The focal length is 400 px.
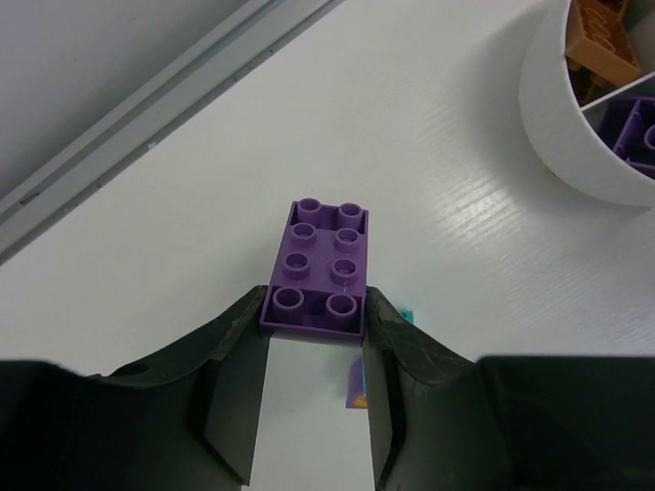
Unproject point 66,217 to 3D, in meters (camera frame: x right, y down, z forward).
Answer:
(-0.224, -0.024, 0.338)

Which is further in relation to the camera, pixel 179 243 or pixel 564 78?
pixel 179 243

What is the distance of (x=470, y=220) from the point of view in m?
0.28

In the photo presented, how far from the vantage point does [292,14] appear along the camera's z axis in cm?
31.4

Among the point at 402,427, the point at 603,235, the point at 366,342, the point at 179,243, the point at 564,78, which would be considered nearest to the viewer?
the point at 402,427

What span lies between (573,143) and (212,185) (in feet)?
0.80

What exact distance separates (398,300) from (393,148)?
4.33 inches

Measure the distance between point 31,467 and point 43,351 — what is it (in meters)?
0.39

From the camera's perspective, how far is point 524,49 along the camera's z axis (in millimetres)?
270

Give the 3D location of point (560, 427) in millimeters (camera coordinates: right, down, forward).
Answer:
(17, 13, 28)

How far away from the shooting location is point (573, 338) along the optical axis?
26.6cm

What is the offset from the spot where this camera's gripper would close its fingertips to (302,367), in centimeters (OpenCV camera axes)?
(-1.2, 7.7, 15.3)

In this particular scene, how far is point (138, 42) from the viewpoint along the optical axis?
1.049ft

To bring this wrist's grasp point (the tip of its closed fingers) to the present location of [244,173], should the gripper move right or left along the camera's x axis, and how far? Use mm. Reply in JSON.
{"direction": "left", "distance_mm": 58}

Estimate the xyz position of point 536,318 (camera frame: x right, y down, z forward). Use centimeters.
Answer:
(14.6, 5.1, 27.0)

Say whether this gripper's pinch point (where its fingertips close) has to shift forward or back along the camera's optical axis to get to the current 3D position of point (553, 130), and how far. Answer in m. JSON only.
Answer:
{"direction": "forward", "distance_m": 0.057}

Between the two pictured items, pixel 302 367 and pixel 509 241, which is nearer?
pixel 509 241

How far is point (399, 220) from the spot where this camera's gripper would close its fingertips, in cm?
15.3

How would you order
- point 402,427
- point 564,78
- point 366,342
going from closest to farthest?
point 402,427 → point 366,342 → point 564,78

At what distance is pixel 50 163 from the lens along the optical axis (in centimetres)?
36.0

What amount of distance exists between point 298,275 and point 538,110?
0.17 m

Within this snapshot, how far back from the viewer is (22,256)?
34.7cm

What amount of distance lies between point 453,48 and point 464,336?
204 mm

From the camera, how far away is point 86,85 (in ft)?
1.07

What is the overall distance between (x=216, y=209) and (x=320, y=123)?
0.345ft

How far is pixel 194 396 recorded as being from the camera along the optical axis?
66 millimetres

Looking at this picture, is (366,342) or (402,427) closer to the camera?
(402,427)
